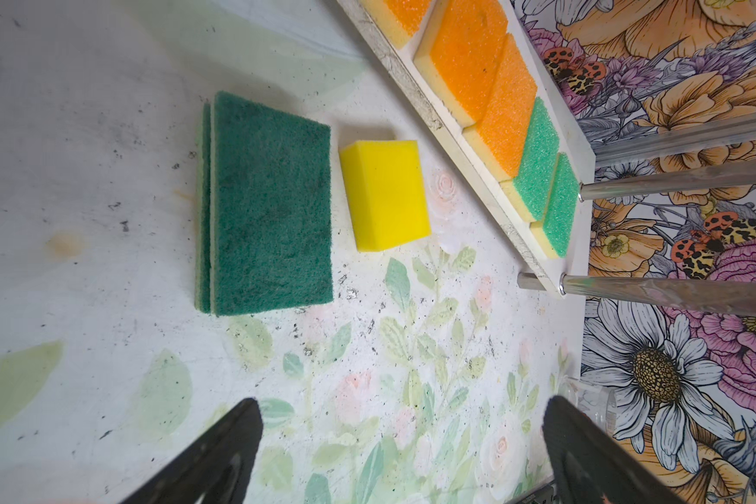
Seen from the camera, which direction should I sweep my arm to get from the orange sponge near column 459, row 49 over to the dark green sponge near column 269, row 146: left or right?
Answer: left
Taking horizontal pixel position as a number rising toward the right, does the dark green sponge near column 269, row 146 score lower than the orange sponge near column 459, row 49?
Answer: yes
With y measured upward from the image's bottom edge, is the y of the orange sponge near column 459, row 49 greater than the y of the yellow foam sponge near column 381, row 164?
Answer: yes
